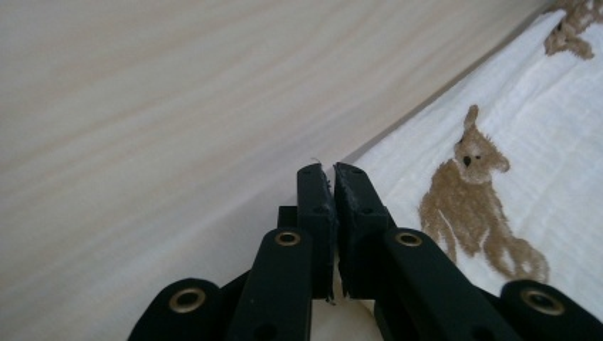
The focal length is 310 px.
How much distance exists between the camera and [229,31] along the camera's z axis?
20.1 cm

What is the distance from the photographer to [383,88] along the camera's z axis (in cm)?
18.4

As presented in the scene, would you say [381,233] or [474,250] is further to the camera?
[474,250]

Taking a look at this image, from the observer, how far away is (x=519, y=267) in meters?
0.135

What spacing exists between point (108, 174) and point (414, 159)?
0.151 metres

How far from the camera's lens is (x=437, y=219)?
0.139m

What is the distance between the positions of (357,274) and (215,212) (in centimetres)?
8.0

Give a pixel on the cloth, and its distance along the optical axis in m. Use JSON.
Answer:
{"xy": [514, 142], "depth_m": 0.171}

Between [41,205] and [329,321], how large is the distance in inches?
5.31

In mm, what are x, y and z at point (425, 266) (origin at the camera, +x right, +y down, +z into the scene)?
(26, 20, 64)

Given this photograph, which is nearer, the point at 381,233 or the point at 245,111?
the point at 381,233

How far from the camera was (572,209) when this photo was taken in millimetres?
152

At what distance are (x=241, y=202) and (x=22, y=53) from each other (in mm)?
164

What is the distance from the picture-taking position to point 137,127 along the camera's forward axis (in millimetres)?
160

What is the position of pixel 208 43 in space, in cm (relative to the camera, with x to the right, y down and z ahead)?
(-5.9, -8.1, 19.4)

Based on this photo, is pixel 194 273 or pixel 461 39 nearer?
pixel 194 273

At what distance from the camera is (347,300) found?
113 millimetres

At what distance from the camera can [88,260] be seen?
4.98 inches
